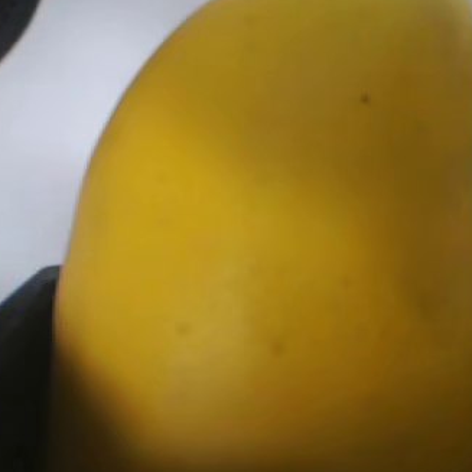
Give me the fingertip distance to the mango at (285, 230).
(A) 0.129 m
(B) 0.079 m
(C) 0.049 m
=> C
